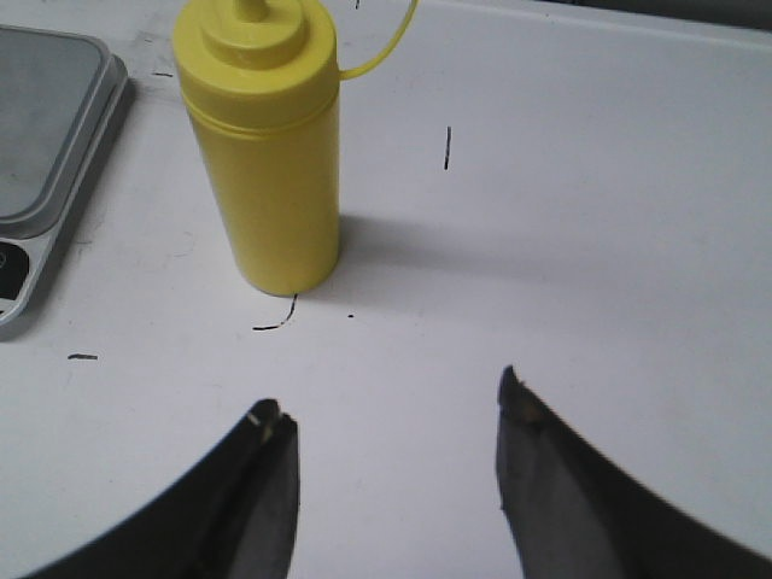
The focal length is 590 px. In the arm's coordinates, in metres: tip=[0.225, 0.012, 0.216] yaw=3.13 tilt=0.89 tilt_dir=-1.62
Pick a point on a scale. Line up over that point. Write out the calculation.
Scale: pixel (63, 85)
Spot straight below the gripper: (377, 550)
Offset right in the picture ≈ -0.192 m
Offset up in the picture ≈ 0.257 m
Picture right, in the arm's axes = (cos(yaw), sin(yaw)) = (cos(3.13), sin(3.13)) = (-1.000, 0.012)
Picture up, in the arm's axes = (-sin(yaw), cos(yaw)) = (-0.012, -1.000)
Move = offset right × picture right + offset up × picture up = -0.192 × (-1.000, 0.012) + 0.257 × (-0.012, -1.000) = (0.189, -0.259) m
New position = tip + move = (0.225, 0.012) + (0.189, -0.259) = (0.414, -0.247) m
Distance to move = √(0.189² + (-0.259)²) = 0.321 m
Lined up to begin with (within 0.02 m)? 0.321 ≥ 0.02, so no
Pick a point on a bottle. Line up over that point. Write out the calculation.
Bottle: pixel (261, 77)
Spot straight below the gripper: (377, 550)
Offset right in the picture ≈ -0.045 m
Offset up in the picture ≈ 0.137 m
Picture right, in the arm's axes = (cos(yaw), sin(yaw)) = (cos(3.13), sin(3.13)) = (-1.000, 0.012)
Picture up, in the arm's axes = (-sin(yaw), cos(yaw)) = (-0.012, -1.000)
Move = offset right × picture right + offset up × picture up = -0.045 × (-1.000, 0.012) + 0.137 × (-0.012, -1.000) = (0.043, -0.138) m
New position = tip + move = (0.225, 0.012) + (0.043, -0.138) = (0.268, -0.126) m
Distance to move = √(0.043² + (-0.138)²) = 0.145 m
Lined up to begin with (within 0.02 m)? 0.145 ≥ 0.02, so no
